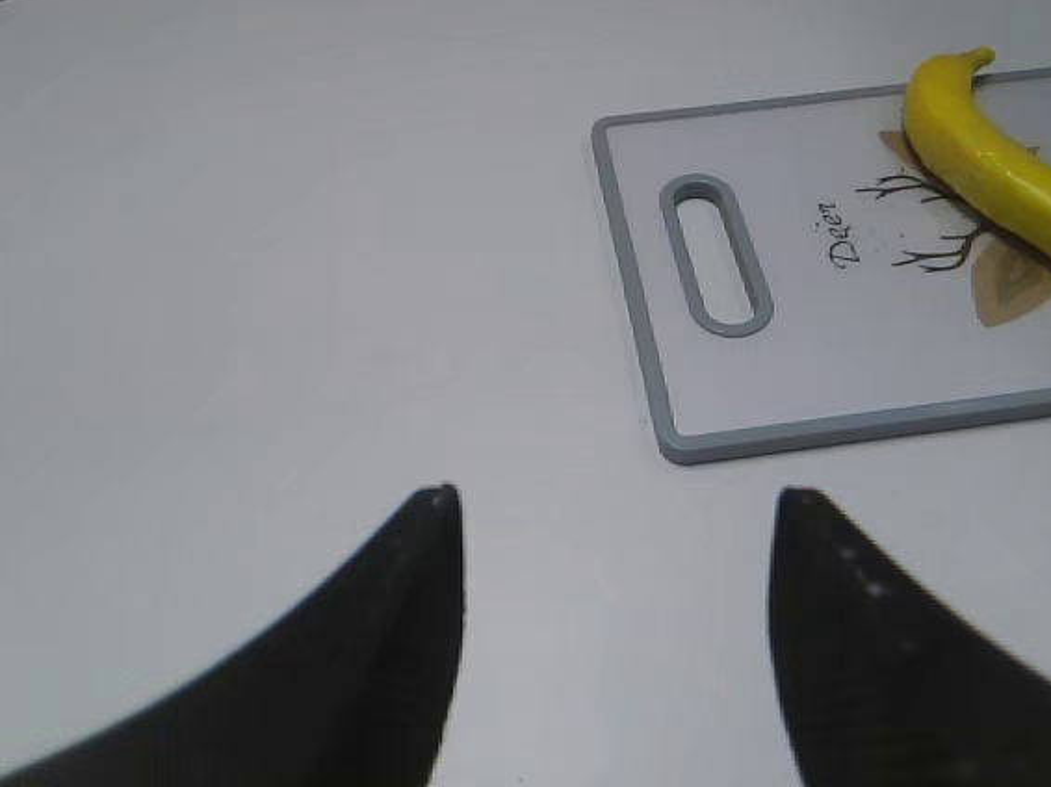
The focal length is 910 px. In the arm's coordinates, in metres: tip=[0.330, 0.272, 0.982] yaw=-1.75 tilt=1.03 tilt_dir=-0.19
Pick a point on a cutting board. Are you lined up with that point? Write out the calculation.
Cutting board: pixel (894, 318)
Where the gripper would land if lowered vertically: below the image
Error right in the image: about 0.138 m
Error up in the image: about 0.213 m
Image right, in the arm's axes = (cos(yaw), sin(yaw)) = (cos(-1.75), sin(-1.75)) = (-0.178, -0.984)
Image up, in the arm's axes = (-sin(yaw), cos(yaw)) = (0.984, -0.178)
Move = error right * image right + error up * image up = 0.138 * (-0.178, -0.984) + 0.213 * (0.984, -0.178) = (0.185, -0.174) m
Target = tip + move = (0.330, 0.272) + (0.185, -0.174) = (0.515, 0.098) m
Distance to move = sqrt(0.185^2 + (-0.174)^2) = 0.254 m
Lined up (within 0.02 m)? 0.254 >= 0.02, so no
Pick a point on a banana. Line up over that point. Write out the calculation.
Banana: pixel (1033, 201)
Where the gripper would land if lowered vertically: below the image
Error right in the image: about 0.201 m
Error up in the image: about 0.257 m
Image right, in the arm's axes = (cos(yaw), sin(yaw)) = (cos(-1.75), sin(-1.75)) = (-0.178, -0.984)
Image up, in the arm's axes = (-sin(yaw), cos(yaw)) = (0.984, -0.178)
Move = error right * image right + error up * image up = 0.201 * (-0.178, -0.984) + 0.257 * (0.984, -0.178) = (0.217, -0.244) m
Target = tip + move = (0.330, 0.272) + (0.217, -0.244) = (0.547, 0.028) m
Distance to move = sqrt(0.217^2 + (-0.244)^2) = 0.327 m
Already lined up (within 0.02 m)? 0.327 >= 0.02, so no
